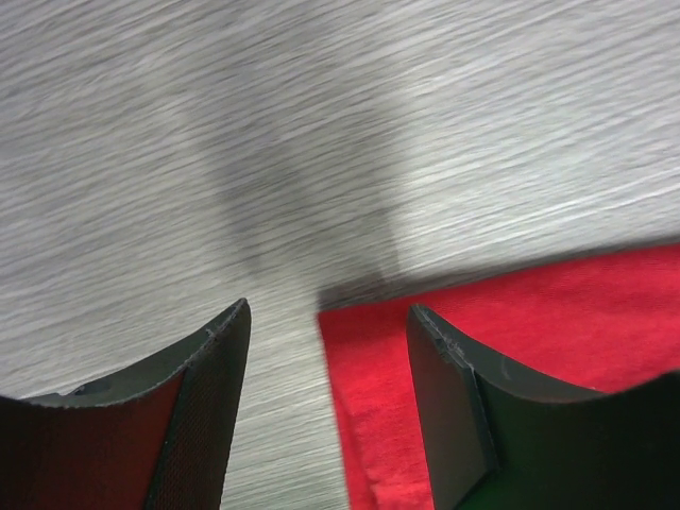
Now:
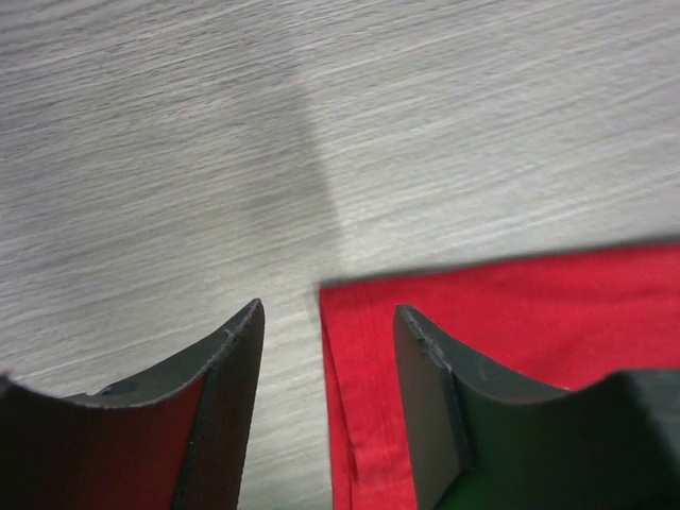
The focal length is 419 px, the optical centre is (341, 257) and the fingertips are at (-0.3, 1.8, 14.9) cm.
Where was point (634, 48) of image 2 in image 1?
out of view
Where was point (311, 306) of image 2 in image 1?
[308, 324]
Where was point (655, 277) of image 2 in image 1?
out of view
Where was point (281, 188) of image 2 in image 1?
[251, 177]
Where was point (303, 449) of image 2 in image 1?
[313, 479]
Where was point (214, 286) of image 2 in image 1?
[182, 304]
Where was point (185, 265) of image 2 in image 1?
[142, 281]
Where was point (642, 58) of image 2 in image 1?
out of view
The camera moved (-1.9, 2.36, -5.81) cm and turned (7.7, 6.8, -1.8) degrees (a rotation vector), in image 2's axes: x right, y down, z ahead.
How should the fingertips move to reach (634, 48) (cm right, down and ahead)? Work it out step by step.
In image 1: out of view, so can't triangulate
Depth by eye ≈ 20.6 cm
Right of the camera ≈ 14.7 cm
Down from the camera ≈ -10.4 cm
Offset = (right, down, depth) − fingertips = (14.7, -10.4, 20.6) − (-0.3, 1.8, 14.9) = (15.0, -12.2, 5.7) cm
Would the fingertips close on that exact spot? no
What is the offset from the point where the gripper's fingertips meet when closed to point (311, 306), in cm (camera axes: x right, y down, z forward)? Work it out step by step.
In image 1: (308, 324)
Lens distortion: small
Without the rotation = (308, 324) rotated by (-7.7, -6.8, 1.8) degrees = (252, 383)
Disparity in y = 383 − 306 = 77 px
Pixels from centre = 383 − 257 = 126 px
Depth = (focal length × move down − pixels from centre × move ahead) / disparity = (419 × 2.36 − 126 × (-5.81)) / 77 = (988.84 − (-732.06)) / 77 = 1720.9 / 77 = 22.3 cm
Right of the camera = (x − centre x) × depth / focal length = (311 − 341) × 22.3 / 419 = -1.6 cm
Down from the camera = (y − centre y) × depth / focal length = (306 − 257) × 22.3 / 419 = 2.6 cm
Offset = (right, down, depth) − fingertips = (-1.6, 2.6, 22.3) − (-0.3, 1.8, 14.9) = (-1.3, 0.8, 7.4) cm
Would the fingertips close on that exact spot? no
